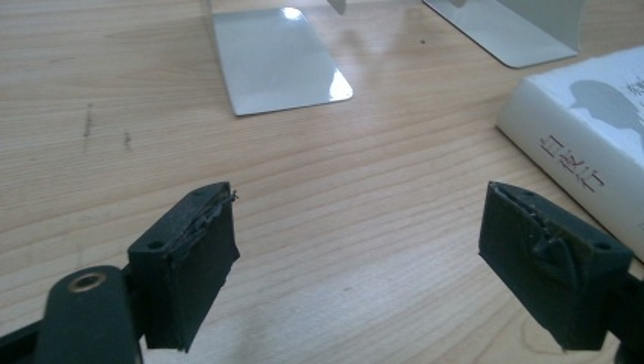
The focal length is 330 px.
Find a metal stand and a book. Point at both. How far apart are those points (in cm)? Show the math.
Metal stand: at (277, 62), depth ~ 24.5 cm
Book: at (585, 144), depth ~ 17.4 cm
Difference in the image plane ~ 18.7 cm
Depth difference = 24.5 - 17.4 = 7.1 cm
Total distance = sqrt(difference in the image plane**2 + depth difference**2) = sqrt(18.7**2 + 7.1**2) = 20.0 cm
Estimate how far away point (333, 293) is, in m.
0.15
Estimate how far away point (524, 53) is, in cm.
29.0
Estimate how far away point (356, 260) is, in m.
0.16
